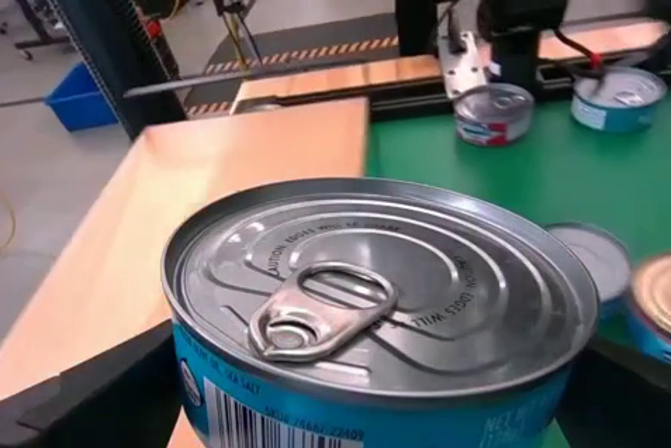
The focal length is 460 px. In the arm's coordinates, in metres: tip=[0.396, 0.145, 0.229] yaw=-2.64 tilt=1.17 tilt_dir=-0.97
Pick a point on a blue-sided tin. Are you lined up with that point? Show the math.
Blue-sided tin: at (383, 351)
Where the gripper would land if it went straight down: (365, 337)
Error right in the picture ~ 0.007 m
Error up in the picture ~ -0.025 m
Picture right, in the arm's axes = (cos(yaw), sin(yaw)) = (cos(-2.64), sin(-2.64)) = (-0.877, -0.481)
Picture up, in the arm's axes = (-sin(yaw), cos(yaw)) = (0.481, -0.877)
Move = error right * picture right + error up * picture up = 0.007 * (-0.877, -0.481) + (-0.025) * (0.481, -0.877) = (-0.018, 0.019) m
Target = tip + move = (0.396, 0.145) + (-0.018, 0.019) = (0.378, 0.164) m
Length of the move = sqrt((-0.018)**2 + 0.019**2) = 0.026 m
Lined up (within 0.02 m)? 0.026 >= 0.02, so no
